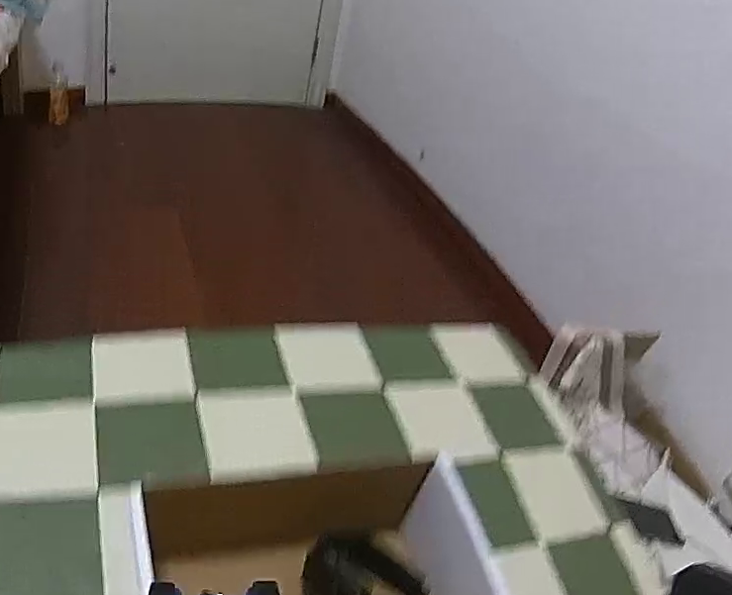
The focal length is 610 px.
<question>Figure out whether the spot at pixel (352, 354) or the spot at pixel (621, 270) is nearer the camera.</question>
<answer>spot at pixel (352, 354)</answer>
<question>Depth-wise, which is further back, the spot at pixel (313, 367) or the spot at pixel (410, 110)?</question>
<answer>spot at pixel (410, 110)</answer>
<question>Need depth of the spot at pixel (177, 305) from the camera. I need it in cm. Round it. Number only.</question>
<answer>121</answer>
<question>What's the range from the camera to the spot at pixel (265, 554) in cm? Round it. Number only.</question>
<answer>34</answer>
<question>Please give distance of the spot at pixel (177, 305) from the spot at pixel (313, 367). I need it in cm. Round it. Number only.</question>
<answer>80</answer>
